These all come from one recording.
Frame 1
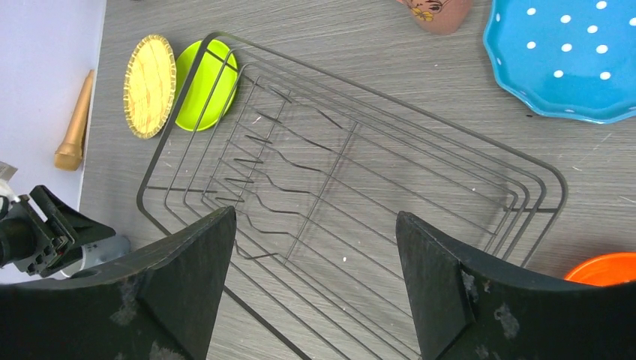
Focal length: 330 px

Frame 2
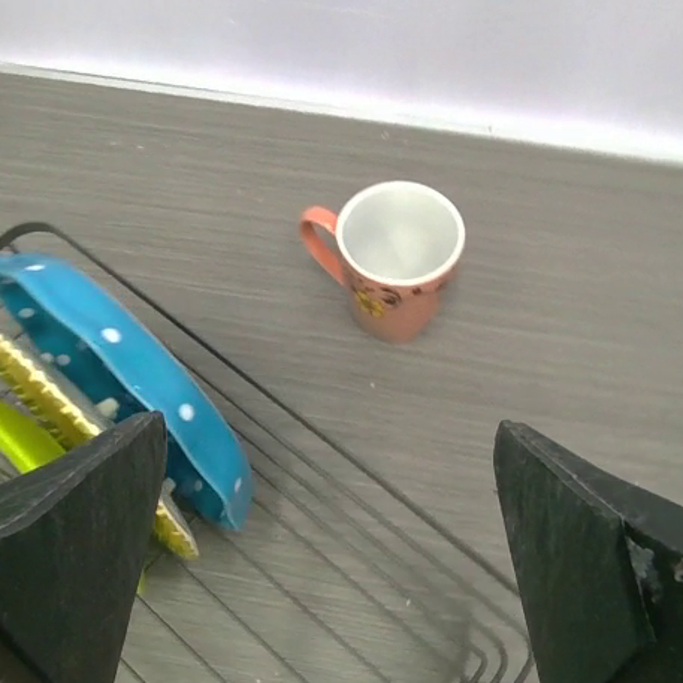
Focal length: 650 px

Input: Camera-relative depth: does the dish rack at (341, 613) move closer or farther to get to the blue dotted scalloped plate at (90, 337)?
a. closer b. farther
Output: a
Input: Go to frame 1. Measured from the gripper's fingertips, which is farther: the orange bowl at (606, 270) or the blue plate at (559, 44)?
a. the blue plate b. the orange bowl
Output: a
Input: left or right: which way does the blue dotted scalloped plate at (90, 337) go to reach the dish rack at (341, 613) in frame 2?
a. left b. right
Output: b
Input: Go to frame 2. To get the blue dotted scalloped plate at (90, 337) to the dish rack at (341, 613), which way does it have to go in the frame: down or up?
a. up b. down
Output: b
